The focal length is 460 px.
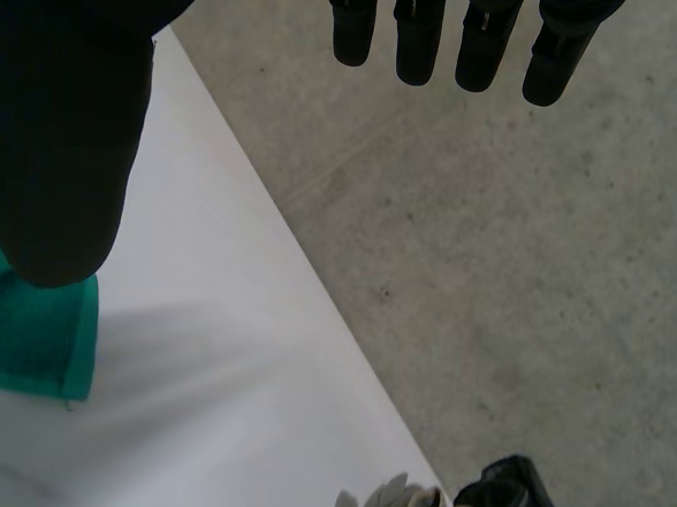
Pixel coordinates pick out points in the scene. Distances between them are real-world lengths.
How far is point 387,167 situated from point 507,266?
22.1 centimetres

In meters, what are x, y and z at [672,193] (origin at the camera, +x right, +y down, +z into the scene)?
(0.413, -0.074, 0.558)

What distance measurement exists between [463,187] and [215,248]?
0.359 m

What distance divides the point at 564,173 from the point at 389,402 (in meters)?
0.395

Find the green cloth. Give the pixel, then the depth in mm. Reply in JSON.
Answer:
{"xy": [21, 332], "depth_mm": 234}

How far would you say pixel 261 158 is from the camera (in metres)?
0.741

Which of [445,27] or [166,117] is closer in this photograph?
[166,117]

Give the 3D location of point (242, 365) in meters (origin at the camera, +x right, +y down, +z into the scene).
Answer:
(-0.082, 0.095, 0.387)

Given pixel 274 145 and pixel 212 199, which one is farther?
pixel 274 145

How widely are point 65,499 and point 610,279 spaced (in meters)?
0.606

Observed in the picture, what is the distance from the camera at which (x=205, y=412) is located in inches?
12.47

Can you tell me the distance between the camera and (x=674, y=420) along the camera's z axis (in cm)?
55.5

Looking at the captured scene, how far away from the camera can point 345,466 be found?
439mm

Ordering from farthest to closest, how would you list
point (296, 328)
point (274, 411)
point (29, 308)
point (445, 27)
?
point (445, 27) > point (296, 328) > point (274, 411) > point (29, 308)

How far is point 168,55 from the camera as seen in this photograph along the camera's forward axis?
0.702 meters

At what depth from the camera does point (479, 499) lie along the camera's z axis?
35.7cm

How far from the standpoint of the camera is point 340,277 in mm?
694

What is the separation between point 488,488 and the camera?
36.0 cm
